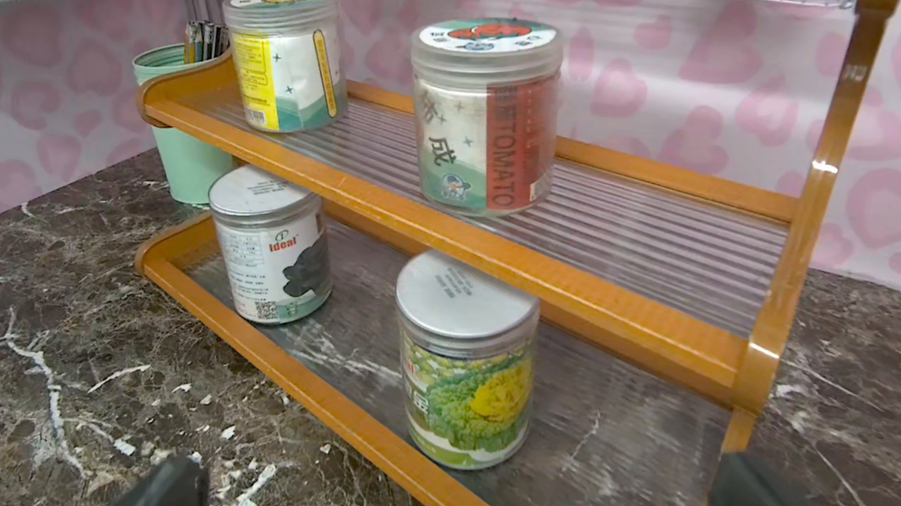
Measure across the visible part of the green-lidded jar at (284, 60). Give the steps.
Physical span: about 7.7 cm
Edge pixels: (236, 66), (340, 54)
Span in pixels = sqrt((340 - 236)^2 + (66 - 54)^2) = 105 px
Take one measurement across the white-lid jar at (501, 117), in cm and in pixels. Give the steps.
Physical span: about 7.7 cm
Edge pixels: (415, 117), (556, 117)
Span in pixels = 556 - 415 = 141 px
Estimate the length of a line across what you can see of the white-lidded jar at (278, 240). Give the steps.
Physical span: about 7.9 cm
Edge pixels: (222, 254), (324, 229)
Span in pixels = sqrt((324 - 222)^2 + (254 - 229)^2) = 105 px
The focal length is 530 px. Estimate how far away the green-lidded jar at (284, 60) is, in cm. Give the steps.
Depth = focal length * physical span / span in pixels = 530 * 7.7 / 105 = 38.9 cm
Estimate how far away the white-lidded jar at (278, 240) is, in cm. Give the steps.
Depth = focal length * physical span / span in pixels = 530 * 7.9 / 105 = 39.9 cm
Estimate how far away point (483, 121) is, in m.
0.273
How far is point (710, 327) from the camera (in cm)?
21.7
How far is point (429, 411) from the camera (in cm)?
31.1
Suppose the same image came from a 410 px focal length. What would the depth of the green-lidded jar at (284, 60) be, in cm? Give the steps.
Depth = focal length * physical span / span in pixels = 410 * 7.7 / 105 = 30.1 cm
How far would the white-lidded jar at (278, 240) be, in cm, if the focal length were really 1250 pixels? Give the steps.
Depth = focal length * physical span / span in pixels = 1250 * 7.9 / 105 = 94.0 cm
